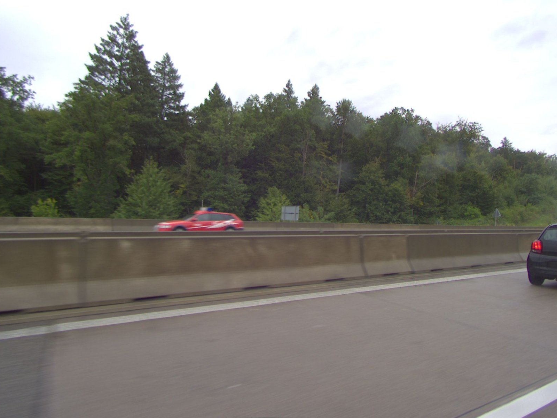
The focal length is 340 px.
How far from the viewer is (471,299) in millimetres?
6836

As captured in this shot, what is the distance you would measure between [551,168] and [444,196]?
262 feet

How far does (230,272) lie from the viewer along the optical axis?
6565mm

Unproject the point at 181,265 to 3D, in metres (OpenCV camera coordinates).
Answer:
(-1.74, 0.97, 6.11)

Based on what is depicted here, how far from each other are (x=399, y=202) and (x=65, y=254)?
212ft

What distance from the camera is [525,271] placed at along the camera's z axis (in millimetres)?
6398

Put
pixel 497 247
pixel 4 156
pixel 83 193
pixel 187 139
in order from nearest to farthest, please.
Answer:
pixel 497 247 → pixel 83 193 → pixel 4 156 → pixel 187 139

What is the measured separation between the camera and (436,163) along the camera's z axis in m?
67.4

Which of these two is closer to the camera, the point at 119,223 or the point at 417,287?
the point at 417,287

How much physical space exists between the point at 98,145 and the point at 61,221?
24.7m

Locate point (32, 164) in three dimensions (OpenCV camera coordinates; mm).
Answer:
(-45091, -7890, 61839)

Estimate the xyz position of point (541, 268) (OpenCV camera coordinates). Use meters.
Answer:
(4.72, 1.02, 6.26)

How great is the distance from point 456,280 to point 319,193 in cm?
5647

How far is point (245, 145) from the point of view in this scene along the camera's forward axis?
4847 cm

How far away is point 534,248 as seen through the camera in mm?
6392

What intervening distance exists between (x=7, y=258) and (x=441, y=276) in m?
8.76

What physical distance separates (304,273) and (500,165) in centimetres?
442

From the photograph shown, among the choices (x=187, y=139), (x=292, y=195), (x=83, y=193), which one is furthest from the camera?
(x=292, y=195)

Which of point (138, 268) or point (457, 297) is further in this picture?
point (457, 297)

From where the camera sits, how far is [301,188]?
203ft

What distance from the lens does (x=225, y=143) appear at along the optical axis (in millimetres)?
47444

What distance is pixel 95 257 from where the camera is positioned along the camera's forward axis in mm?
5391
